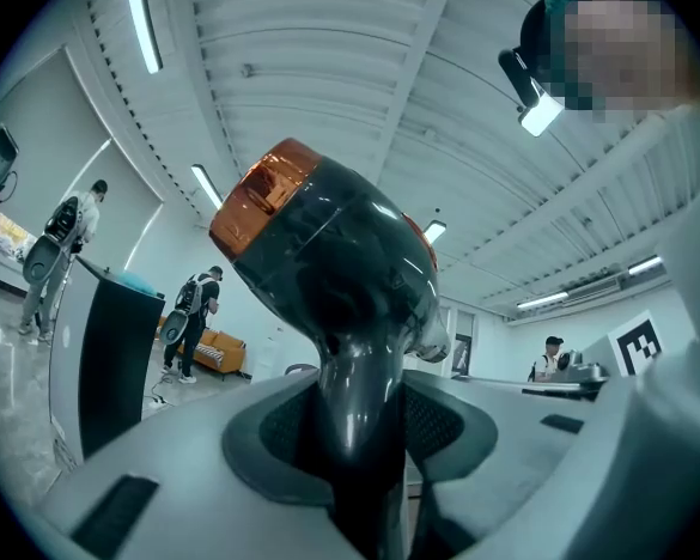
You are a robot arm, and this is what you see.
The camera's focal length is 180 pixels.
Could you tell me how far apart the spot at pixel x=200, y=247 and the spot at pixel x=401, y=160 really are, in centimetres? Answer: 449.4 cm
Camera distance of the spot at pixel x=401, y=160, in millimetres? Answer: 1595 mm
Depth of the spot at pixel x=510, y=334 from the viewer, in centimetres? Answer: 405.5 cm
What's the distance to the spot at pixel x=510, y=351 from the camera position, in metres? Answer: 3.810 m
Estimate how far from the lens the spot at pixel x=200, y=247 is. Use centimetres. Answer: 355.6 cm
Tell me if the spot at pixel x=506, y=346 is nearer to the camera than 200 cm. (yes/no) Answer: No
